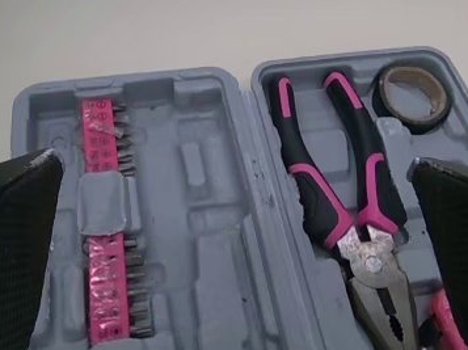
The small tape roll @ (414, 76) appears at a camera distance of 29.4cm.
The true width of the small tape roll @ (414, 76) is 4.2cm.
